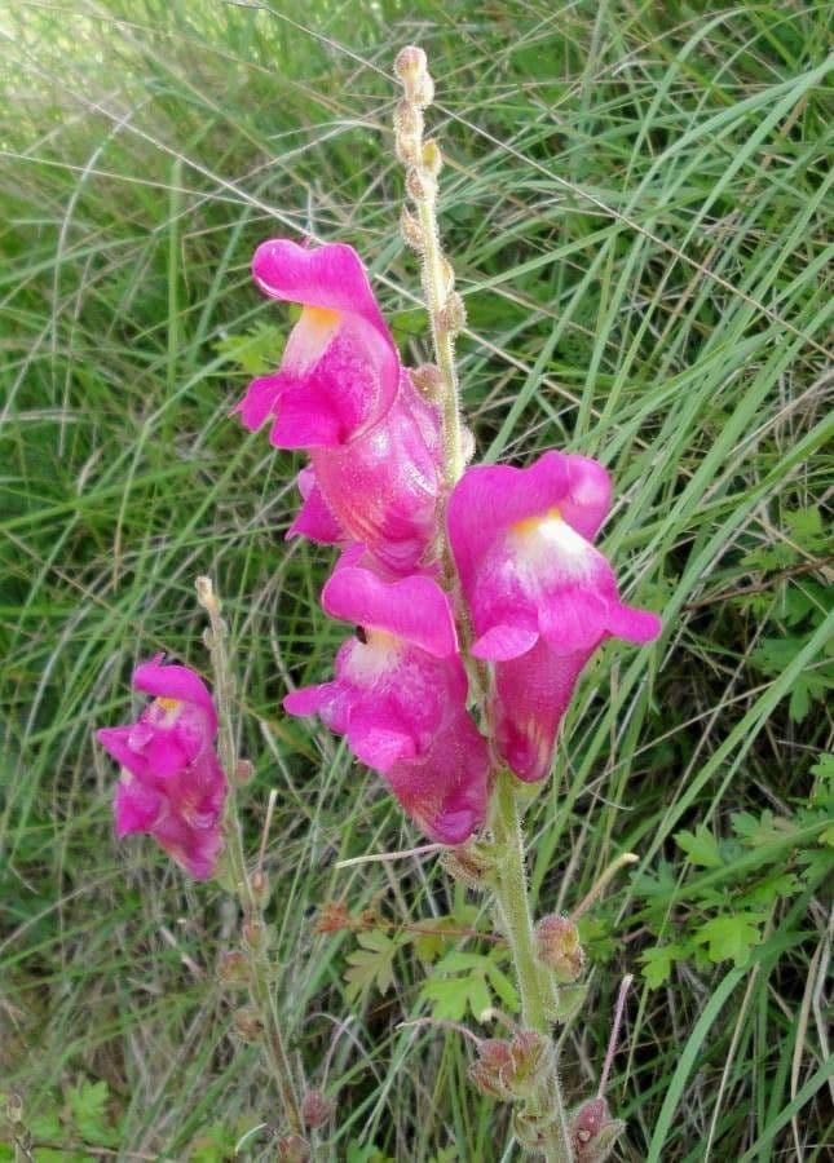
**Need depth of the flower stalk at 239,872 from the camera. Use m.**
0.322 metres

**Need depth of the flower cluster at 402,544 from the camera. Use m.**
0.250 metres

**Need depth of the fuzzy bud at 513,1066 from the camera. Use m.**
0.248 metres

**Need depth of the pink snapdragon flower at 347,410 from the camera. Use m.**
0.244 metres

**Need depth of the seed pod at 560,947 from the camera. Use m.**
0.253 metres

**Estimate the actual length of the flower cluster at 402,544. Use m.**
0.068 metres

